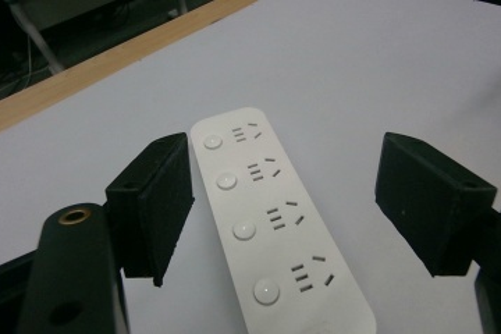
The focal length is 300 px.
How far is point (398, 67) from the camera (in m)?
0.349
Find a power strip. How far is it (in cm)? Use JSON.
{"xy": [301, 295], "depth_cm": 17.4}
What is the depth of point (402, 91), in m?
0.324
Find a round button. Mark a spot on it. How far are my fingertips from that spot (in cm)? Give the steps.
Where the fingertips would meet: at (276, 154), depth ≈ 10.8 cm
Round button: at (266, 291), depth ≈ 17.5 cm
Ahead = object depth - fingertip depth = 17.5 - 10.8 = 6.7 cm
Right of the fingertips ≈ -0.3 cm
Down from the fingertips ≈ 7.7 cm
Total distance = √(ahead² + right² + down²) = √(6.7² + (-0.3)² + 7.7²) = 10.2 cm
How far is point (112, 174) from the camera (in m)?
0.279
